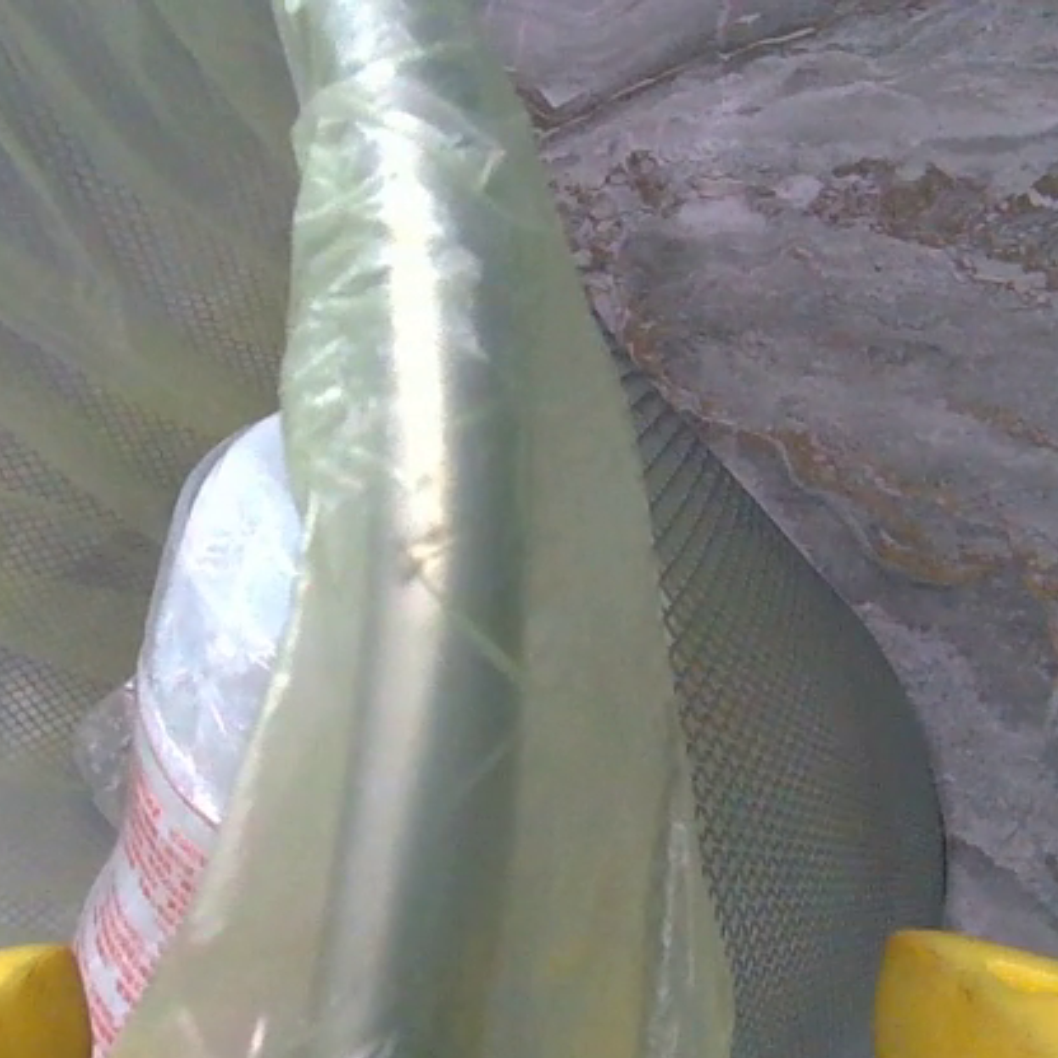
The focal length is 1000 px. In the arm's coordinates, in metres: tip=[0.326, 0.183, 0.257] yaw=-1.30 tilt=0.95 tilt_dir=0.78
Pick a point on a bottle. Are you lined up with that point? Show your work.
Bottle: pixel (222, 598)
Spot straight below the gripper: (964, 968)
Gap right in the image ≈ -0.015 m
Gap up in the image ≈ 0.036 m
Image right, in the arm's axes = (cos(yaw), sin(yaw)) = (cos(-1.30), sin(-1.30)) = (0.267, -0.964)
Image up, in the arm's axes = (-sin(yaw), cos(yaw)) = (0.964, 0.267)
Move = gap right · image right + gap up · image up = -0.015 · (0.267, -0.964) + 0.036 · (0.964, 0.267) = (0.031, 0.024) m
New position = tip + move = (0.326, 0.183) + (0.031, 0.024) = (0.357, 0.207) m
Length of the move = √(0.031² + 0.024²) = 0.039 m
Lined up (within 0.02 m)? 0.039 ≥ 0.02, so no
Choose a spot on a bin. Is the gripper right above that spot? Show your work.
Bin: pixel (125, 214)
Spot straight below the gripper: (964, 968)
Gap right in the image ≈ -0.089 m
Gap up in the image ≈ 0.146 m
Image right, in the arm's axes = (cos(yaw), sin(yaw)) = (cos(-1.30), sin(-1.30)) = (0.267, -0.964)
Image up, in the arm's axes = (-sin(yaw), cos(yaw)) = (0.964, 0.267)
Move = gap right · image right + gap up · image up = -0.089 · (0.267, -0.964) + 0.146 · (0.964, 0.267) = (0.117, 0.125) m
New position = tip + move = (0.326, 0.183) + (0.117, 0.125) = (0.443, 0.308) m
Length of the move = √(0.117² + 0.125²) = 0.171 m
Lined up (within 0.02 m)? 0.171 ≥ 0.02, so no
